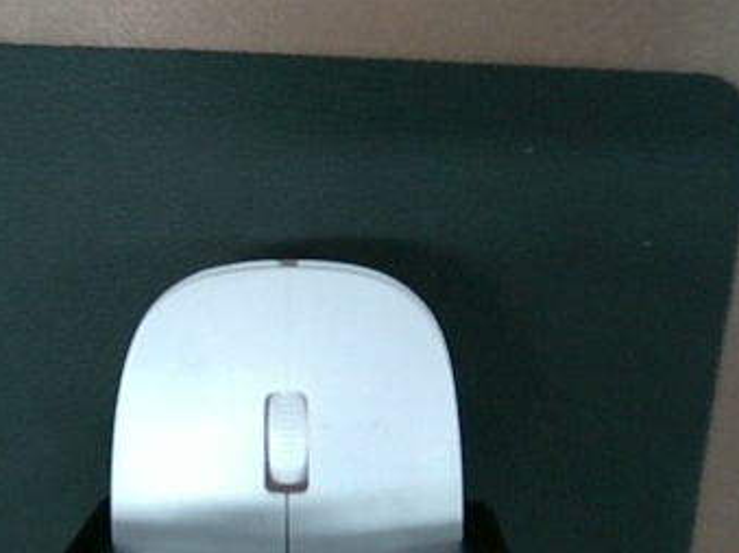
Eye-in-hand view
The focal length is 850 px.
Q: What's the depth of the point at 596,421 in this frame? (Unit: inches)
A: 7.1 in
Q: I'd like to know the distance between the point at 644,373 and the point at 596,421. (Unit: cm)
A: 1.4 cm
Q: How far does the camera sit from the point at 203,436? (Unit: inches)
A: 5.6 in
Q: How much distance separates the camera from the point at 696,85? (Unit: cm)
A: 16.4 cm
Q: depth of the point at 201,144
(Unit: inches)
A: 6.5 in
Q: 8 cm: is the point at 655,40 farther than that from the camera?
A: yes
